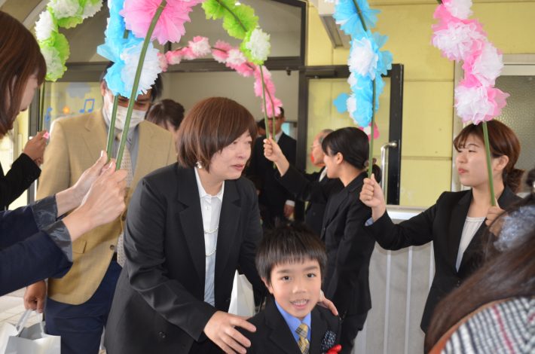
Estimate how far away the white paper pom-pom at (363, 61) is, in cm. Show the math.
Edge pixels: (363, 37), (363, 76)
Actual span ≈ 14.3 cm
Apparent span = 76 - 37 = 39 px
Focal length ≈ 540 px
Distance = focal length × actual span / apparent span = 540 × 14.3 / 39 = 198.0 cm
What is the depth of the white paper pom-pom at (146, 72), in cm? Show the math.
Edge pixels: (141, 43), (141, 94)
Actual span ≈ 13.0 cm
Apparent span = 94 - 43 = 51 px
Distance = focal length × actual span / apparent span = 540 × 13.0 / 51 = 137.6 cm
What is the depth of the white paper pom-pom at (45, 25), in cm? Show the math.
Edge pixels: (39, 14), (48, 37)
Actual span ≈ 9.3 cm
Apparent span = √((48 - 39)² + (37 - 14)²) = 25 px
Distance = focal length × actual span / apparent span = 540 × 9.3 / 25 = 200.9 cm
